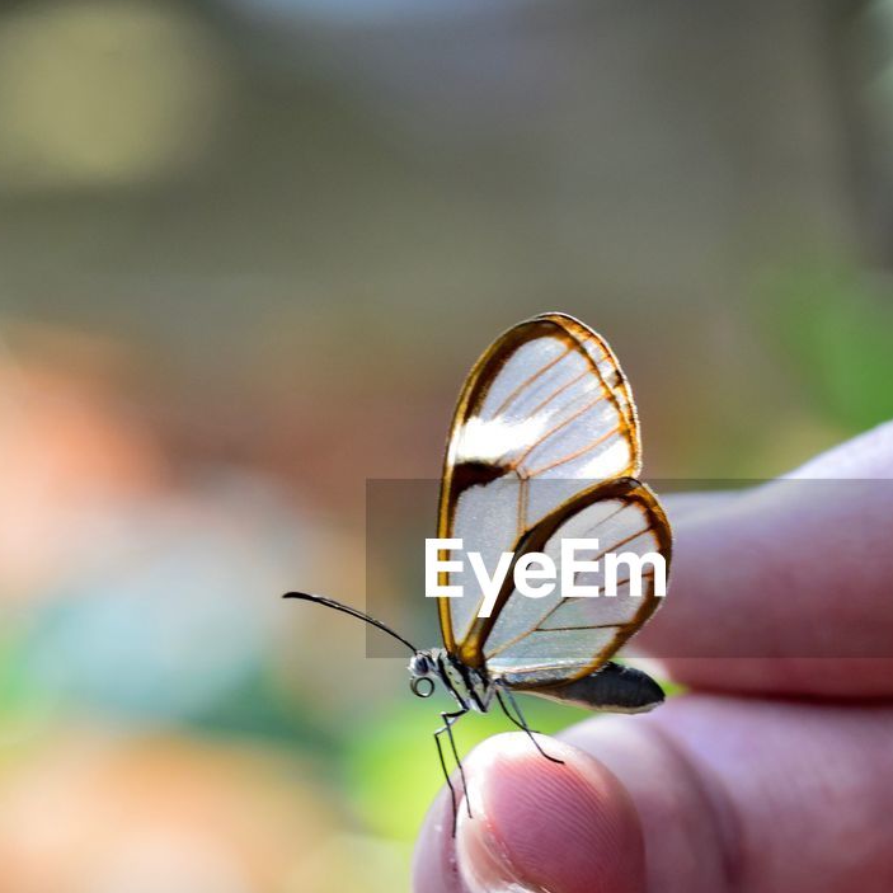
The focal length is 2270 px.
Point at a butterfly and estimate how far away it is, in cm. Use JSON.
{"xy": [529, 504], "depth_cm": 15.6}
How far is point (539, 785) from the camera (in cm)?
14.7
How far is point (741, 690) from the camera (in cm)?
17.9
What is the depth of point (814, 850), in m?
0.173
